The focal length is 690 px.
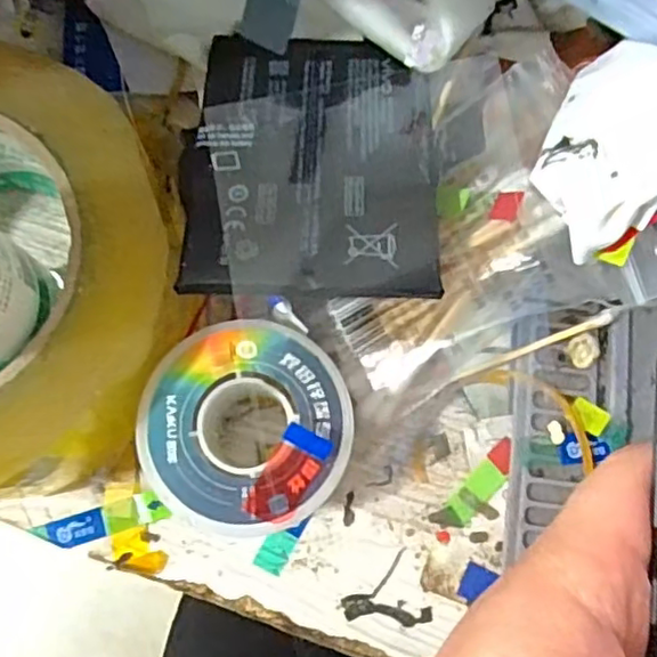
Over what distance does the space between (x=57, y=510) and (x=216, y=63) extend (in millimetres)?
139

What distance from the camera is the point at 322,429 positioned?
6.88 inches

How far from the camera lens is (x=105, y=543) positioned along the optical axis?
0.648ft

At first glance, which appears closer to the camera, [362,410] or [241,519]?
[241,519]

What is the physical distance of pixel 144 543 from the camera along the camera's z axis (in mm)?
197

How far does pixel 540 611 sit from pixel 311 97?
0.144 metres

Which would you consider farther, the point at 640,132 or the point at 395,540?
the point at 395,540

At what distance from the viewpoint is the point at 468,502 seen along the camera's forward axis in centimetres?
20.0

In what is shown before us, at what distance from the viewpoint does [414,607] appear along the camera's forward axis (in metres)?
0.194

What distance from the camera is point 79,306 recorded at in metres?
0.166

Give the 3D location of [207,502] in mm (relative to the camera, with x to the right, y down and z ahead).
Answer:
(-30, 43, 171)

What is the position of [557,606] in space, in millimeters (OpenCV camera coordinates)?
(47, 57, 141)

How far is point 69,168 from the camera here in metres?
0.175

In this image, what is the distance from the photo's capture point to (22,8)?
223mm

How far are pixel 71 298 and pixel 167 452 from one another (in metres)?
0.045

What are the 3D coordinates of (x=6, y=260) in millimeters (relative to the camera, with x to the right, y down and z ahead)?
(-72, -15, 155)

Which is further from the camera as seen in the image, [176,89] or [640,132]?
[176,89]

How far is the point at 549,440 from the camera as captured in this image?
0.196 meters

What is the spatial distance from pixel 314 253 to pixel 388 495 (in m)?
0.076

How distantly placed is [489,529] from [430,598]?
2.6cm

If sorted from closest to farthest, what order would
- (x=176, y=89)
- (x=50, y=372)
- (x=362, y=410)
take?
(x=50, y=372), (x=362, y=410), (x=176, y=89)

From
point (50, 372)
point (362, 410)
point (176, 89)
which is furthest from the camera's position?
point (176, 89)
